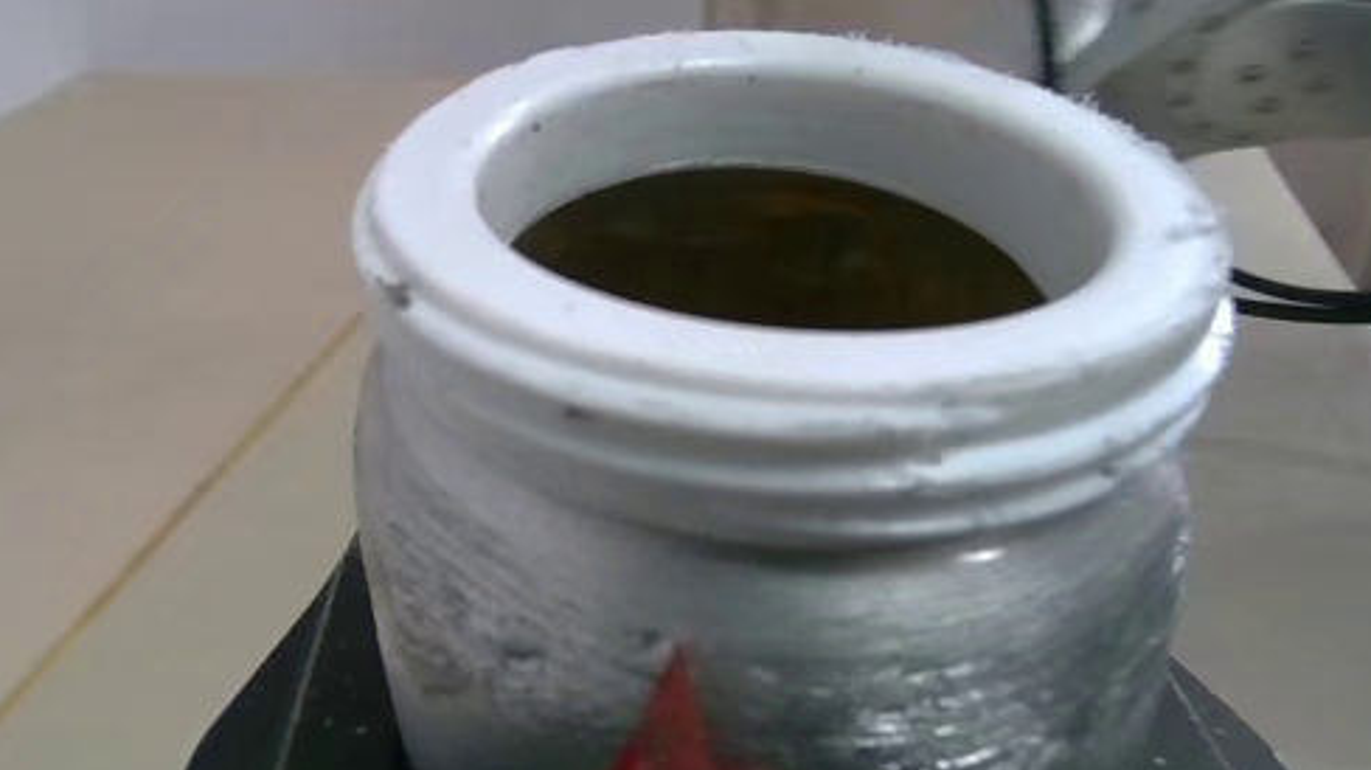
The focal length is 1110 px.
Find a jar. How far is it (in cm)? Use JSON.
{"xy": [922, 684], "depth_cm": 5.3}
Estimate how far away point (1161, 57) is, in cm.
27.5
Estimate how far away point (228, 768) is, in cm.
6.2
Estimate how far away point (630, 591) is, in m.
0.053
